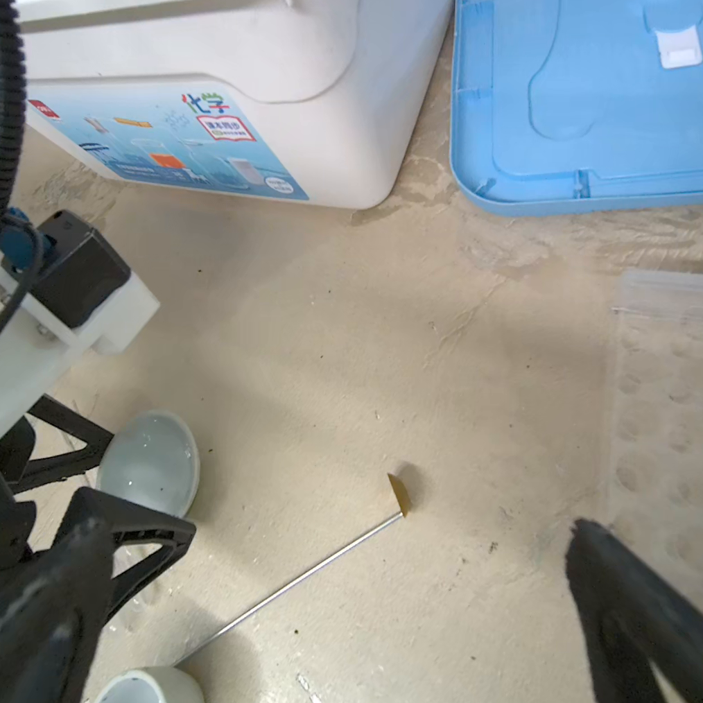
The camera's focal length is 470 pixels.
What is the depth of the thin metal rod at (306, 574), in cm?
23.0
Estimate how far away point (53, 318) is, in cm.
16.7
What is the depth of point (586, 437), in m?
0.209
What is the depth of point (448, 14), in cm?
32.9
